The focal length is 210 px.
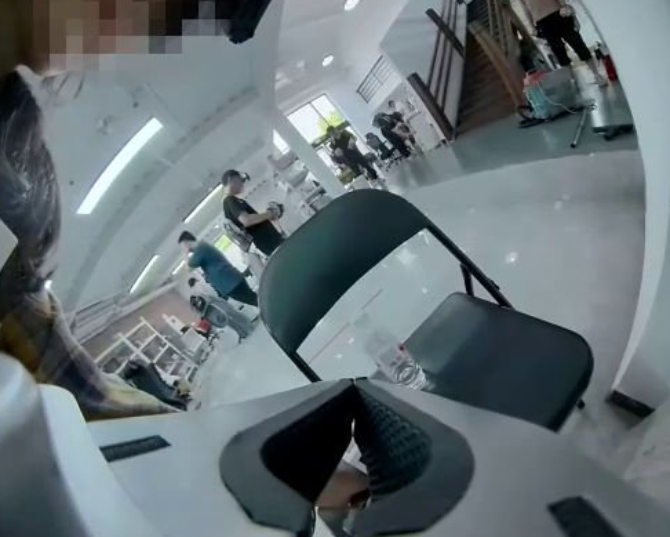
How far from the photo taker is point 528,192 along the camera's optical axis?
102.2 cm

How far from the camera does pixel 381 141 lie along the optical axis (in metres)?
4.357

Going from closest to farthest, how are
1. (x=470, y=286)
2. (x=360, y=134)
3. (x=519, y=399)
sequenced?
(x=519, y=399) → (x=470, y=286) → (x=360, y=134)

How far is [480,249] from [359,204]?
3.751ft

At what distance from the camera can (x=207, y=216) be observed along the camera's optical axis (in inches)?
165.83

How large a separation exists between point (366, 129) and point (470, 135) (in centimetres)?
264.7

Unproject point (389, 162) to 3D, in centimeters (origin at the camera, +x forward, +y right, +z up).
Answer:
(448.5, 124.3, 251.6)

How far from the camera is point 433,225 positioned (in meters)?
0.441

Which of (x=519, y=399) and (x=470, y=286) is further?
(x=470, y=286)

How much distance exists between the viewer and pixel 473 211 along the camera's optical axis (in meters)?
1.509

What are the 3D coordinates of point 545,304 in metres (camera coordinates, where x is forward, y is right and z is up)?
(0.630, 0.898, -0.150)

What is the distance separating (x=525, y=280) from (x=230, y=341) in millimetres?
4336

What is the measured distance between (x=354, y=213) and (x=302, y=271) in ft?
0.583

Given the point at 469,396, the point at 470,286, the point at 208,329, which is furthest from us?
the point at 208,329

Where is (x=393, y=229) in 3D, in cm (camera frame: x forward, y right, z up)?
(45.2, 13.1, 8.8)

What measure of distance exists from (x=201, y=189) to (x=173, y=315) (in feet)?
10.936

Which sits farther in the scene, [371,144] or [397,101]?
[371,144]

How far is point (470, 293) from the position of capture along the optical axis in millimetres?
481

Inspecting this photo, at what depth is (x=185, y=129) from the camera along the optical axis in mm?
2246

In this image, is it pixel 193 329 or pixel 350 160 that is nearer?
pixel 350 160

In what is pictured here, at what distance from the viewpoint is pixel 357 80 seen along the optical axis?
3.866 metres

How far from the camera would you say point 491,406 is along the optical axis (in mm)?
251

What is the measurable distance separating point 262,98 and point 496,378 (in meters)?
3.965
